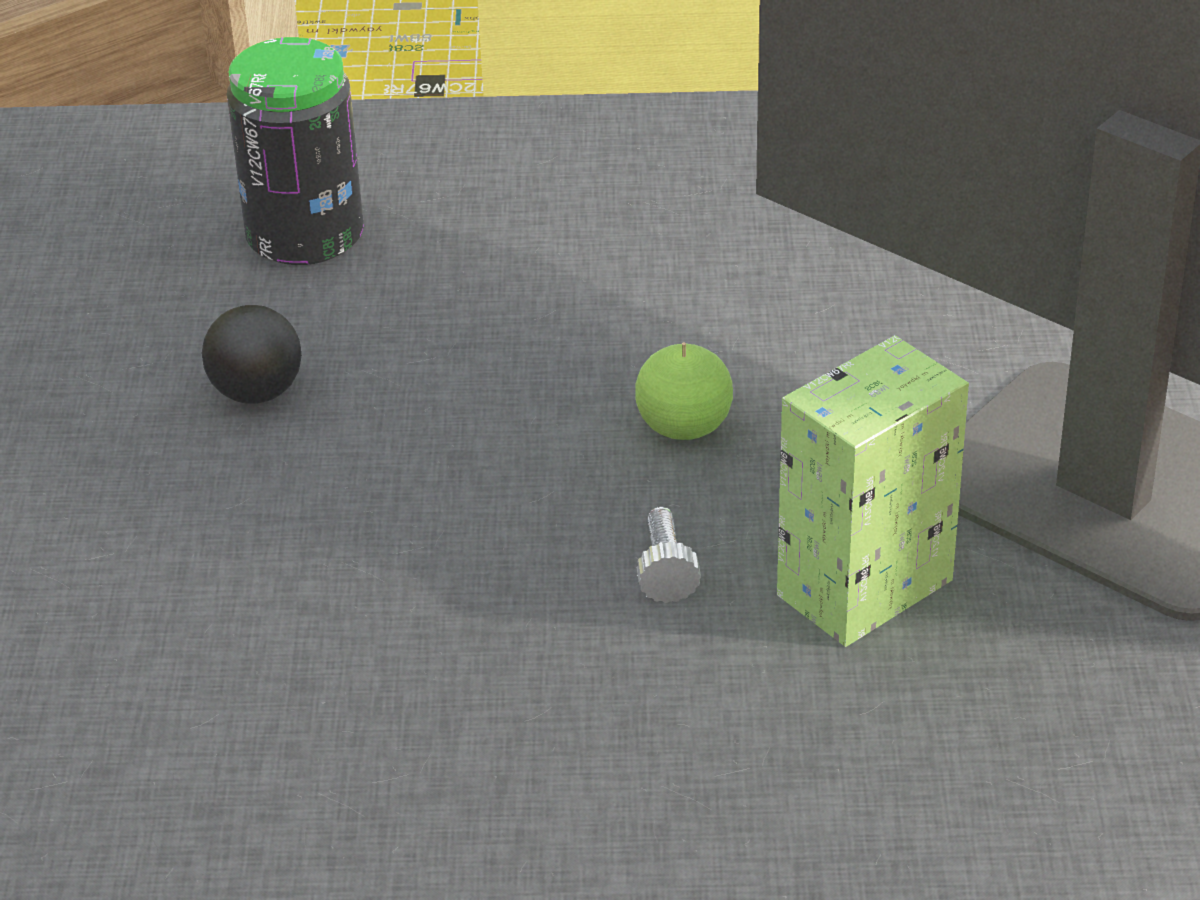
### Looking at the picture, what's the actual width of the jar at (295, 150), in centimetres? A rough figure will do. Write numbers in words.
Nine centimetres

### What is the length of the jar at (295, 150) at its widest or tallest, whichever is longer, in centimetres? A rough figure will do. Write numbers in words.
Sixteen centimetres

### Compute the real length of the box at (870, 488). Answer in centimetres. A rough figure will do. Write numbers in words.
Eighteen centimetres

